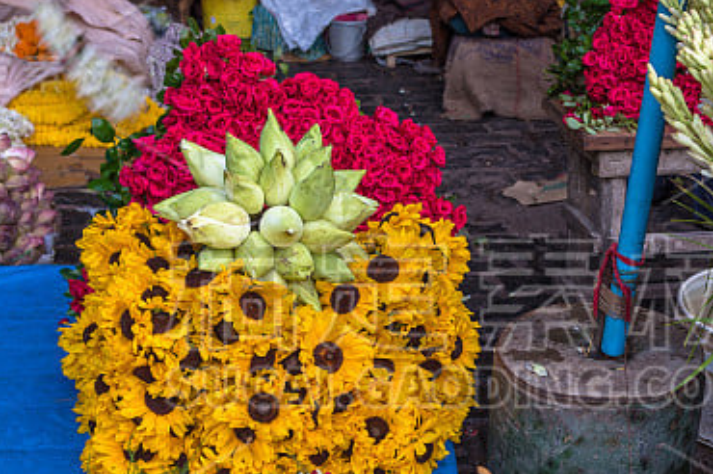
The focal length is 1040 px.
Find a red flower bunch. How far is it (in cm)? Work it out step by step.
Pixel: (297, 106)
Edges: (166, 106), (440, 160)
Apparent size = √((440 - 166)² + (160 - 106)²) = 279 px
Actual size ≈ 34.1 cm
Distance = focal length · actual size / apparent size = 1040 · 34.1 / 279 = 127.1 cm
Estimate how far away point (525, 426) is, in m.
1.372
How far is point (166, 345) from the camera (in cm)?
103.8
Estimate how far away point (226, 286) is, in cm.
102.0
